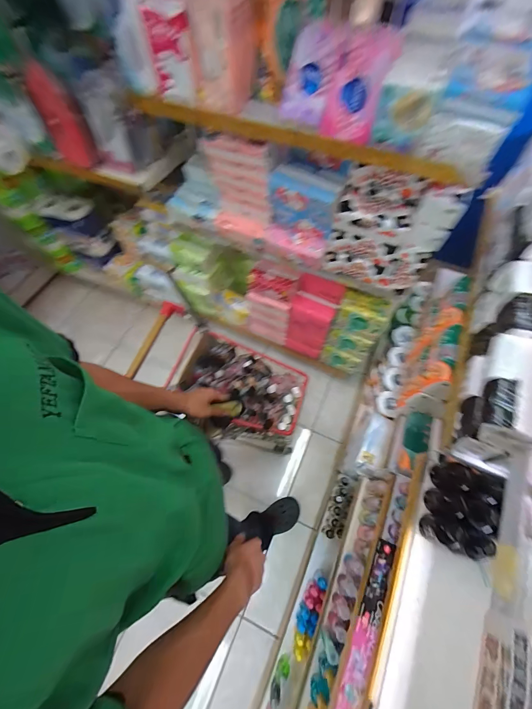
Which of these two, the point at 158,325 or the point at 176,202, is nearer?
the point at 158,325

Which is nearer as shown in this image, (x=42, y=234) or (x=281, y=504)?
(x=281, y=504)

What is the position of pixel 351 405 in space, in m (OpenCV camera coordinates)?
(0.428, 0.255, 1.502)

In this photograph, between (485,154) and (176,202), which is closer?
(485,154)

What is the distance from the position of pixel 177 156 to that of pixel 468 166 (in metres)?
1.053

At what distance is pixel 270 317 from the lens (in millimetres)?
1368

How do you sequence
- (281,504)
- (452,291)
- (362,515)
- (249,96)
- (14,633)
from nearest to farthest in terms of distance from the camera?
(14,633)
(249,96)
(452,291)
(362,515)
(281,504)

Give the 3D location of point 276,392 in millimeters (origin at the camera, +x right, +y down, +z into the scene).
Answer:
(36, 127, 1002)

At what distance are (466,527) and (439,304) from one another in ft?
1.996

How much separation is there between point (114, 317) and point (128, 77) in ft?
3.925

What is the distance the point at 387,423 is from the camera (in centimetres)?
105.9

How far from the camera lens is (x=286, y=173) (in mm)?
864

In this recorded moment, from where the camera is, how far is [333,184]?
2.793 feet

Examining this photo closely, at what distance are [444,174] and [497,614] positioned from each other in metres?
0.805

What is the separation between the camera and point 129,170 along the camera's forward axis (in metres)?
1.034

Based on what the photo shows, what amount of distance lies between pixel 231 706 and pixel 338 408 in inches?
45.63

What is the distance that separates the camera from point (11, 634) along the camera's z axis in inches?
7.59

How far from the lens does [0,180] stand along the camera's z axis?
49.98 inches

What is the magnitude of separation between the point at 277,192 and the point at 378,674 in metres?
1.085

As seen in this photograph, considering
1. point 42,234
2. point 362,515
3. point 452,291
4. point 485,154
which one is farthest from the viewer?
point 42,234

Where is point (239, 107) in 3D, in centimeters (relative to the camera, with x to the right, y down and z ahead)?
(-7.0, -63.7, 77.1)

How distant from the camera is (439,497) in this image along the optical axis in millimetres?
583

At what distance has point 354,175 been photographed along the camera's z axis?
0.809 metres
